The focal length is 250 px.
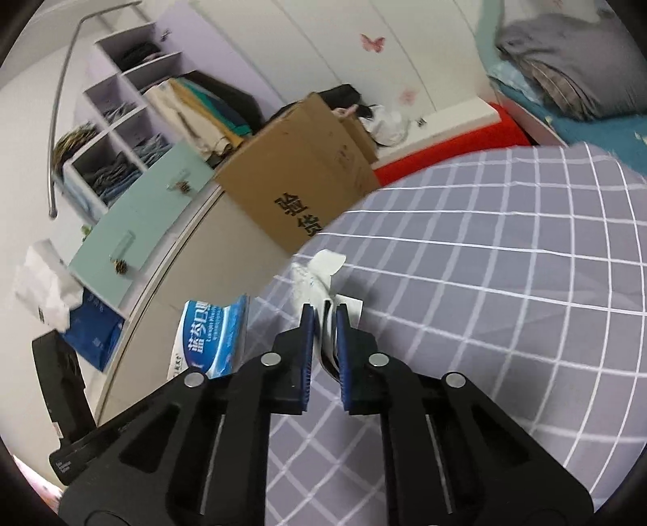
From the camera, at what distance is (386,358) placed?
0.077 m

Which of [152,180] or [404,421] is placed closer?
[404,421]

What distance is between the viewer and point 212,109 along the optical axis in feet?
3.088

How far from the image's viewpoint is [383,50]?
95.4 centimetres

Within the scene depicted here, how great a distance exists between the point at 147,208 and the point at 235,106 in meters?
0.664

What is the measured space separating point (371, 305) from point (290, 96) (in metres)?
1.429

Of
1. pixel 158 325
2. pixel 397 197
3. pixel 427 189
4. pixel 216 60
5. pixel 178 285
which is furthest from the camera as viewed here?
pixel 216 60

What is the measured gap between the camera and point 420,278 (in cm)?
19.3

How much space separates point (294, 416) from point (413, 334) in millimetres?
118

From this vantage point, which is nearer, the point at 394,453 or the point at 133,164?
the point at 394,453

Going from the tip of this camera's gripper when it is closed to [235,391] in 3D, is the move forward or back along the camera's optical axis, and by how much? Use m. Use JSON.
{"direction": "back", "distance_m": 0.069}

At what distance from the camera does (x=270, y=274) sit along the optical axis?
3.579ft

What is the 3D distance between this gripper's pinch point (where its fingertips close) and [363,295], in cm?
9.6

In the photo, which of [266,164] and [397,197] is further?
[266,164]

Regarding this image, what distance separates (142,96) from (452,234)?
1.368 meters

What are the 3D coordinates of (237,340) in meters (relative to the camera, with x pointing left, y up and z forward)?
(0.077, -0.079, 0.198)

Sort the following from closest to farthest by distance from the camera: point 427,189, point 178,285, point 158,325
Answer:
point 427,189 < point 158,325 < point 178,285

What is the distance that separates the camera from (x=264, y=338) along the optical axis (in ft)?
0.855

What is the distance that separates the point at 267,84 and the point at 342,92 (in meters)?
0.462

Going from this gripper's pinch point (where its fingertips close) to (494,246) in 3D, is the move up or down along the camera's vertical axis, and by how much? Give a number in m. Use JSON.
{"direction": "up", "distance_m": 0.039}

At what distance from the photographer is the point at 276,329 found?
0.258 metres

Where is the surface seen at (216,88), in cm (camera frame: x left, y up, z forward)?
(58.3, 86.0, 102.8)

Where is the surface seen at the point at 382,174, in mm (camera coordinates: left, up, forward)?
(-272, 360, 1138)

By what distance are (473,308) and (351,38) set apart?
1376mm

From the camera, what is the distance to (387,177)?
1.144m

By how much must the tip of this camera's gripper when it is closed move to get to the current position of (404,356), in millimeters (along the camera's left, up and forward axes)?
(-54, -38, 28)

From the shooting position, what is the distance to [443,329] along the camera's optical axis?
0.501 feet
